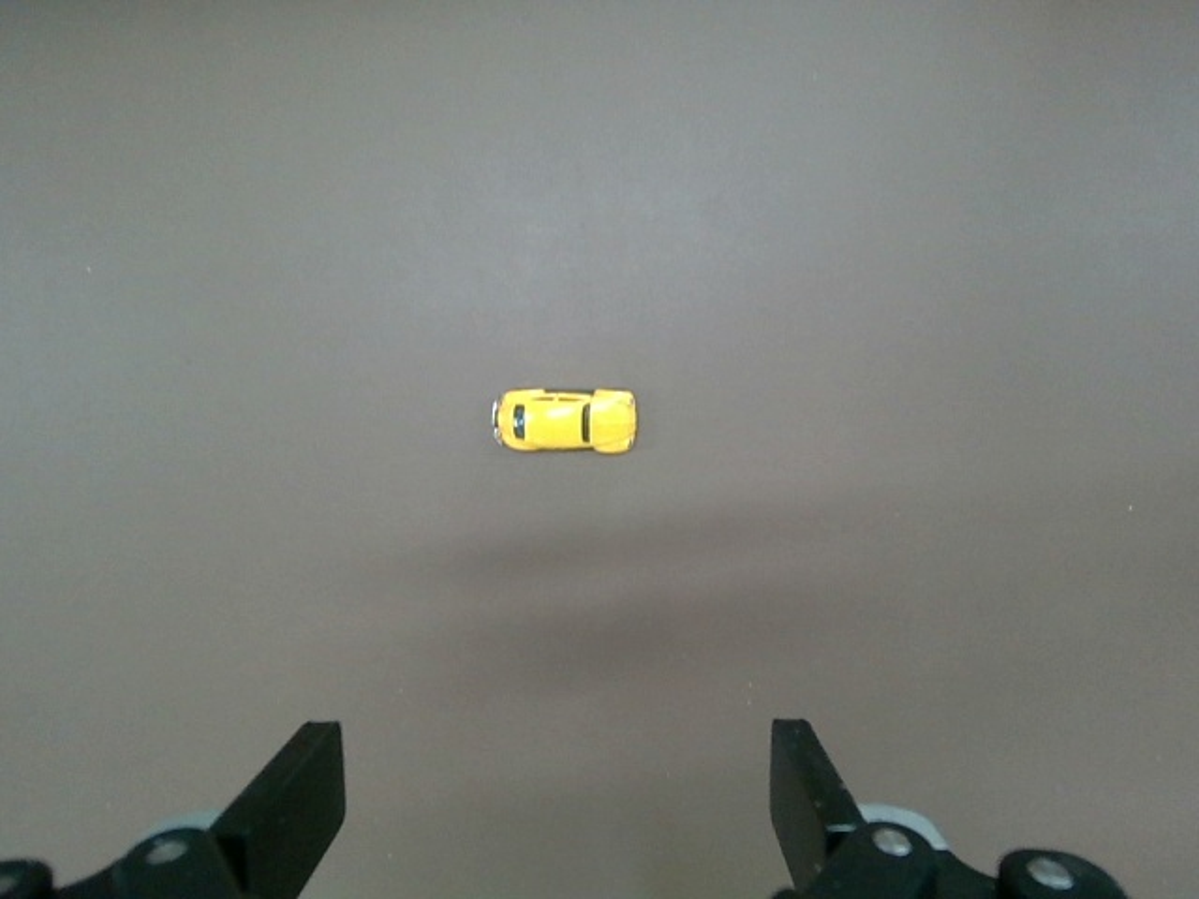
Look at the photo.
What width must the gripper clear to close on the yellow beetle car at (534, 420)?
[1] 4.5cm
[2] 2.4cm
1
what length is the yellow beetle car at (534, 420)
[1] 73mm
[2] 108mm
2
